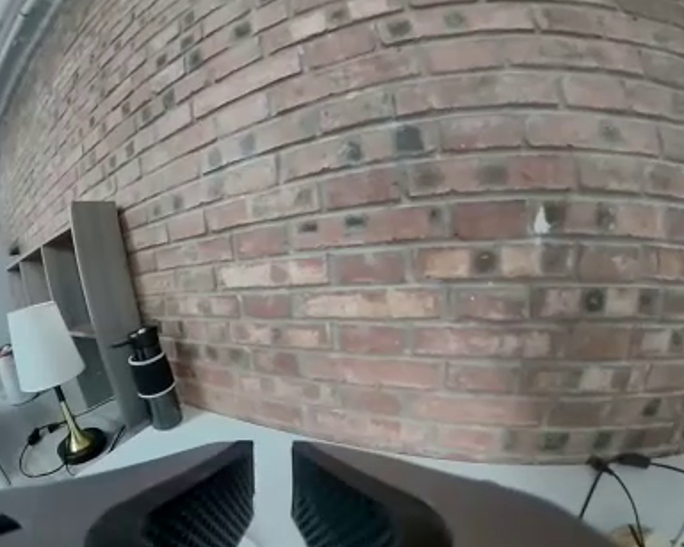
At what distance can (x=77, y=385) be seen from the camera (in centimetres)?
52.5

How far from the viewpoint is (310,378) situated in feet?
1.562

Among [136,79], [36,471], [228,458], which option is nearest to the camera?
[228,458]

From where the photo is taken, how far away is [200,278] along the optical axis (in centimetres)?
51.3

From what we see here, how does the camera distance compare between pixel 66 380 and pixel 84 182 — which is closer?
pixel 66 380

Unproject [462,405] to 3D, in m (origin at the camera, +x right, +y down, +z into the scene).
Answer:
(0.205, 0.205, 0.411)

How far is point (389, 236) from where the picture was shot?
1.339 ft

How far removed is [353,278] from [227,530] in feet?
1.243

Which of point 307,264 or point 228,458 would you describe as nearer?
point 228,458

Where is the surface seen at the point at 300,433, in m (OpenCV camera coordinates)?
(-0.074, 0.336, 0.502)

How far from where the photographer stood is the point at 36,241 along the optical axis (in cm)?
77.0

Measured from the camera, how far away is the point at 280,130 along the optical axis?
0.423 m

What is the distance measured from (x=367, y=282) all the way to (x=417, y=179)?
166mm

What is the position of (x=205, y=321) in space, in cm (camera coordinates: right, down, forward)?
(-29.4, 10.2, 52.7)

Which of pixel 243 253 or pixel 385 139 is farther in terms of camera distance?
pixel 243 253

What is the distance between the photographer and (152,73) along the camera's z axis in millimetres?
468

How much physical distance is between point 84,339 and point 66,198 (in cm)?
52.8

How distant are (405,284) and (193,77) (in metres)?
0.571

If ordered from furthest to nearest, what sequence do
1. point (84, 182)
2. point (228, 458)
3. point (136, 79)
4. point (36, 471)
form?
point (84, 182) > point (136, 79) > point (36, 471) > point (228, 458)

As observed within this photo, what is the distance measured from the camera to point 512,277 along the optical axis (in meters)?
0.373

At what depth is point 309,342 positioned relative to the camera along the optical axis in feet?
1.532

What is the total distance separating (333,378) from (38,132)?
5.051 ft

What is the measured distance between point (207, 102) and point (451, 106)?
42.5 centimetres
